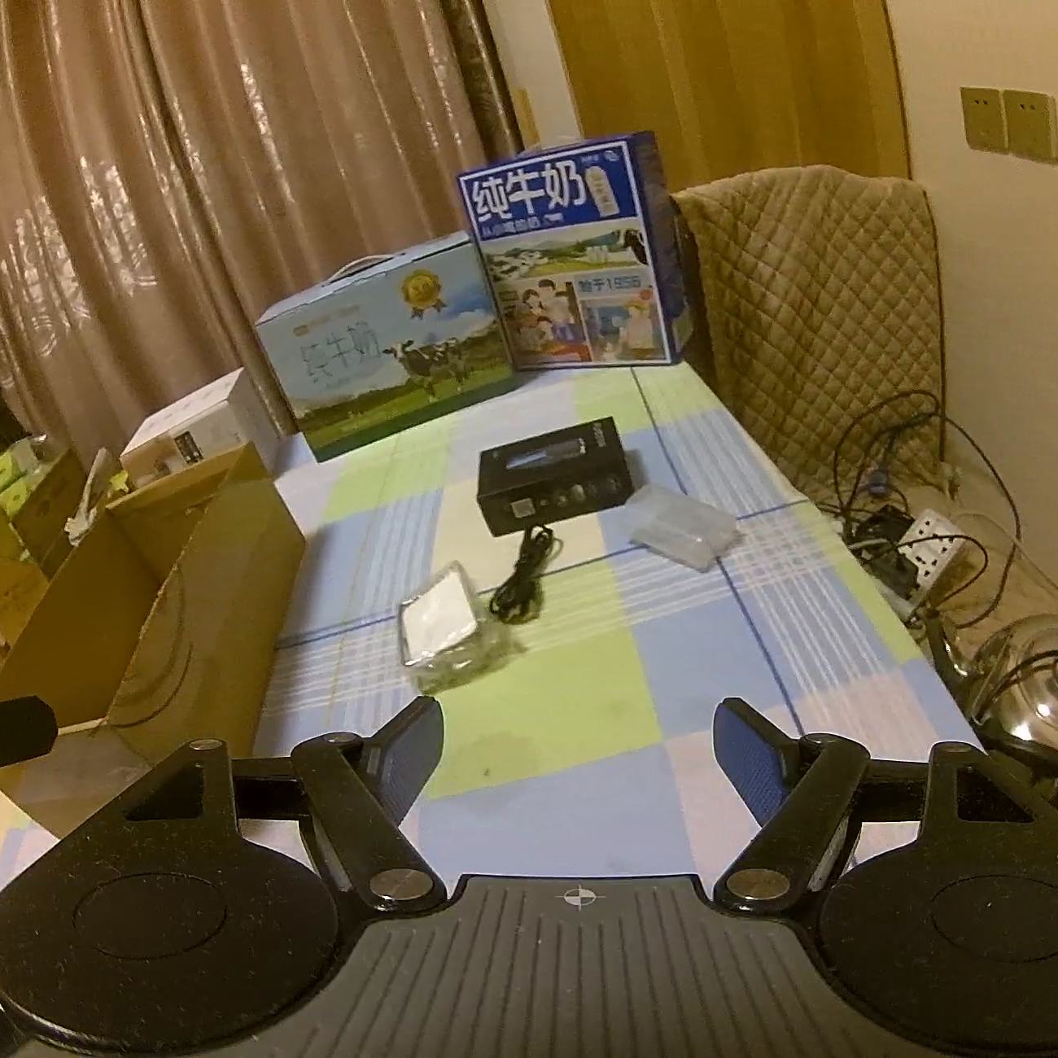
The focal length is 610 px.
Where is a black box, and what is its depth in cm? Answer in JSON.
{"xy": [569, 472], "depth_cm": 48.4}
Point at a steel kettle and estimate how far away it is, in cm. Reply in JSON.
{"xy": [1048, 696], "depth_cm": 42.0}
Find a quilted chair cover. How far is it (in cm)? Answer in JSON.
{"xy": [817, 262], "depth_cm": 71.9}
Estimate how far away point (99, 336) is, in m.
1.28
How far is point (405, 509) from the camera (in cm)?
58.6
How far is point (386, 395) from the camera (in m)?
0.69
